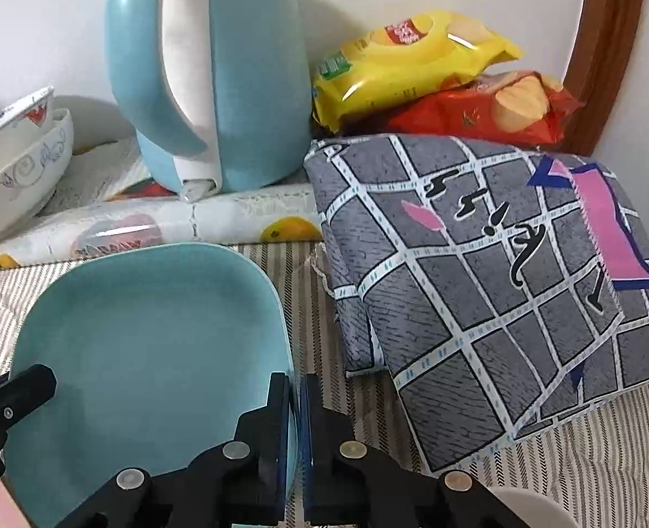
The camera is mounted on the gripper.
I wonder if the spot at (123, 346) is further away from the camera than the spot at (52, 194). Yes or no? no
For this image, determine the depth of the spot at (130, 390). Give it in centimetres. 14.1 centimeters
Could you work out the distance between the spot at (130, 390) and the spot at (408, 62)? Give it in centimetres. 28.9 centimeters
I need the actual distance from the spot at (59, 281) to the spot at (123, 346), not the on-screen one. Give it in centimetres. 5.2 centimeters
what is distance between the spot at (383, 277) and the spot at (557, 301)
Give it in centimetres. 11.8 centimeters
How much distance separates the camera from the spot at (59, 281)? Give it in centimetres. 14.1 centimeters
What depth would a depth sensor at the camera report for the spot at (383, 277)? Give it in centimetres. 14.2 centimeters
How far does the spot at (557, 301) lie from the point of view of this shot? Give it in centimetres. 16.6 centimeters
